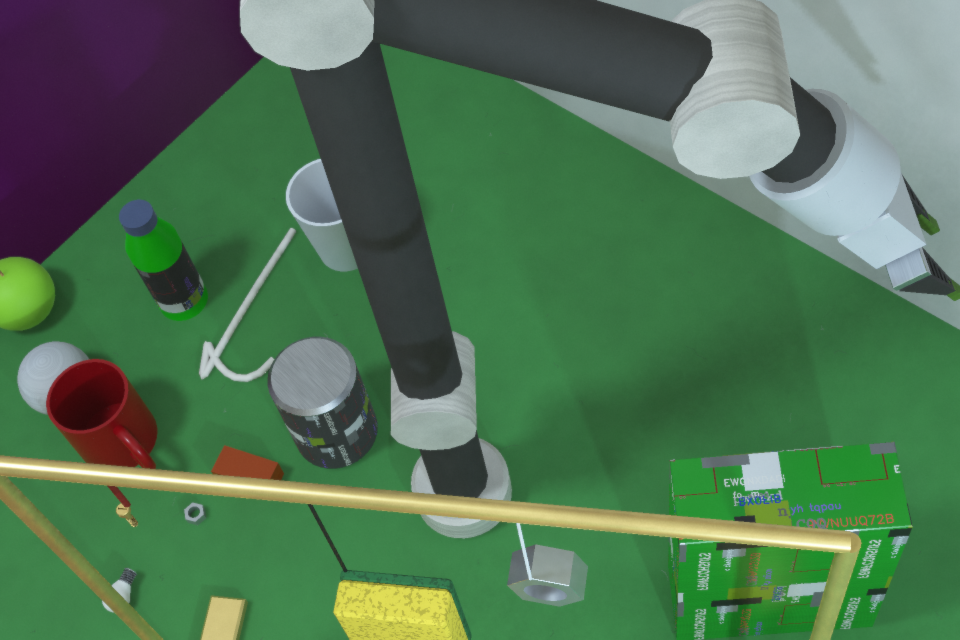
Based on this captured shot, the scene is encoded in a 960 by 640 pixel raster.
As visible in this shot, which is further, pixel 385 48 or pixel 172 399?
pixel 385 48

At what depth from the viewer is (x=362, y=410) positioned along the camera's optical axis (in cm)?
117.5

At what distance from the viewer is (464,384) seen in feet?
3.317

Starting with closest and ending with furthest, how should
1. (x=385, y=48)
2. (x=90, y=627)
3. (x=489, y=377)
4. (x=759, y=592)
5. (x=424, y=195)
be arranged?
(x=759, y=592) → (x=90, y=627) → (x=489, y=377) → (x=424, y=195) → (x=385, y=48)

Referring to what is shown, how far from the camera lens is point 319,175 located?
1291mm

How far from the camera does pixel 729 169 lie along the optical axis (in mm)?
717

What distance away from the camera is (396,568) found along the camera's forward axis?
45.97 inches

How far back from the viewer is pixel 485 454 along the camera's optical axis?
1.173m

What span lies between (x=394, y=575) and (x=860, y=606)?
42.1 centimetres

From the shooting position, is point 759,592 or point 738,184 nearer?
point 759,592

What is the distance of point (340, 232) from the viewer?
125.6 centimetres

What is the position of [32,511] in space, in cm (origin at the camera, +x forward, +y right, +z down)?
(80.1, -25.6, 10.9)

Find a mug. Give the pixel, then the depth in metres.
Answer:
(93, 405), 1.262 metres

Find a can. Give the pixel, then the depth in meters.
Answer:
[323,402], 1.130 meters

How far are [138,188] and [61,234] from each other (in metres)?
0.238

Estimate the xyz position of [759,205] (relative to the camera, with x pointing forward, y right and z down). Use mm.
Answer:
(1290, 257, -105)

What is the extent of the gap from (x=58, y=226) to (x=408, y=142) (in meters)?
0.454

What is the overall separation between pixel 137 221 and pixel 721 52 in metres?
0.663

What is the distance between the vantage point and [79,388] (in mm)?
1233
